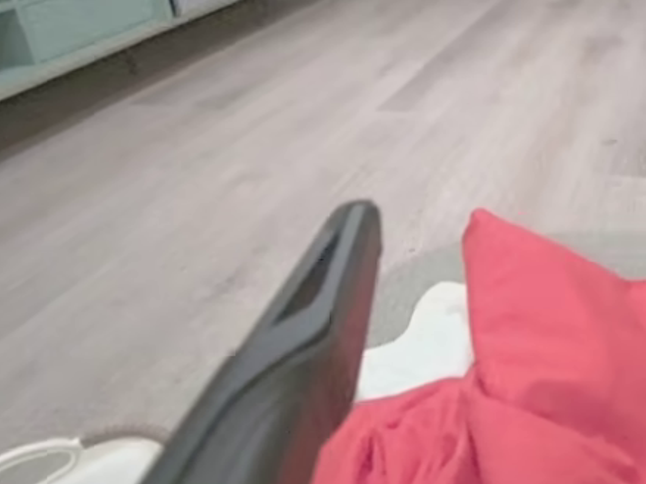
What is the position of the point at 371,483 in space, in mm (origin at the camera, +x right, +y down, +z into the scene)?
(18, 82, 258)

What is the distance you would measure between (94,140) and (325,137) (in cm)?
58.9

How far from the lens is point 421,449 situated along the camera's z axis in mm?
254

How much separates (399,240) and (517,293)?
0.887m

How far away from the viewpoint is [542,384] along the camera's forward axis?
0.779 feet

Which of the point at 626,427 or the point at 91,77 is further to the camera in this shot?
the point at 91,77

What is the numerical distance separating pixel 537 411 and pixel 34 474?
555mm

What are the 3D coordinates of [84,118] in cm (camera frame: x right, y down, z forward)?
(-59.3, -32.3, 203.2)

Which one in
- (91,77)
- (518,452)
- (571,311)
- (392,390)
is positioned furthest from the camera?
(91,77)

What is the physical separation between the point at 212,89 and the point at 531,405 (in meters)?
1.932

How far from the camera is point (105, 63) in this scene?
2489 millimetres

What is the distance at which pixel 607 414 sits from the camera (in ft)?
0.746

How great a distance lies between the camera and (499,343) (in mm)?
266

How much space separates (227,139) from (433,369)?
1428 millimetres

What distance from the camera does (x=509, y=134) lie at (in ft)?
4.736

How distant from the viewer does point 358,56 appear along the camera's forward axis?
2.099 metres

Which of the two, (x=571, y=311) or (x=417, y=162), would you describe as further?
(x=417, y=162)

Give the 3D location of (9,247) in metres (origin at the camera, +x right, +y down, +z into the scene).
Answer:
(-0.535, 0.004, 1.449)

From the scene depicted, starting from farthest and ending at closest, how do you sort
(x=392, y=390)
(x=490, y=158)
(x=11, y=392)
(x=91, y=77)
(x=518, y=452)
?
(x=91, y=77) → (x=490, y=158) → (x=11, y=392) → (x=392, y=390) → (x=518, y=452)

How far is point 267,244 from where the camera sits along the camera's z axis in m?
1.261

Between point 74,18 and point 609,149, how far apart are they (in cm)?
134.8

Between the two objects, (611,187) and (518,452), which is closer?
(518,452)

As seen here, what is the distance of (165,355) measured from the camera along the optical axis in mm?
1057
